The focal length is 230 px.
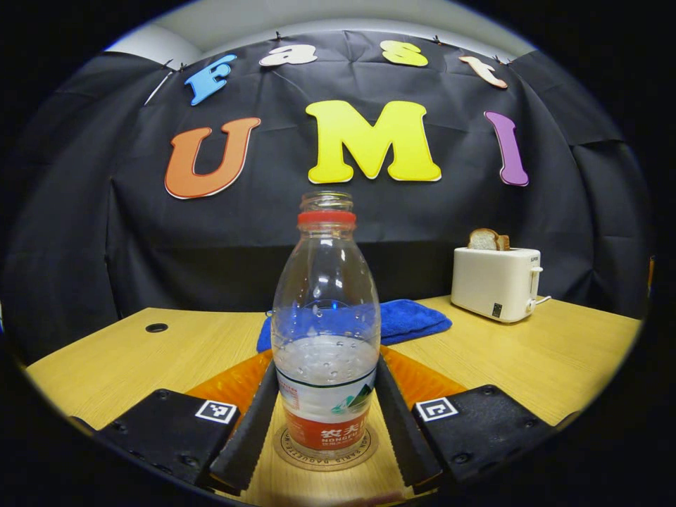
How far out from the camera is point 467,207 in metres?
0.489

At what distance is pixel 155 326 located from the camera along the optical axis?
323 millimetres

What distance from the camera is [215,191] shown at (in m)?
0.460

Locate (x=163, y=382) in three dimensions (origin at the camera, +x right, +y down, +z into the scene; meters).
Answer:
(-0.211, 0.179, 0.163)

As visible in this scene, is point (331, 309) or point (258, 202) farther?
point (258, 202)

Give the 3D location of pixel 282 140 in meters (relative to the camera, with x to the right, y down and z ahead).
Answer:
(-0.135, -0.317, 0.473)

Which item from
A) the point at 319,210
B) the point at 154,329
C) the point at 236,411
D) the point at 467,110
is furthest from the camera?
the point at 467,110

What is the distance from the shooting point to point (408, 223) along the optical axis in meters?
0.487

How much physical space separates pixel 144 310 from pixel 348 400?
61.5 centimetres

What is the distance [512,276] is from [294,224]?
452 millimetres

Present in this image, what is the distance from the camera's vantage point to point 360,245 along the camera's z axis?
0.478 m

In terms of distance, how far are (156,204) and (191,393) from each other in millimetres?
601

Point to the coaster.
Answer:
(325, 464)

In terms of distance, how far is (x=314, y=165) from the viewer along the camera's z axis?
476mm

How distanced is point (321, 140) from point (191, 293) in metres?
0.539

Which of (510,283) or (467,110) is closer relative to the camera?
(510,283)

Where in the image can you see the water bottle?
[325,331]

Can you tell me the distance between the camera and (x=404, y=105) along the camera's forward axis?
0.476 m

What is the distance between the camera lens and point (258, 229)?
0.465 metres
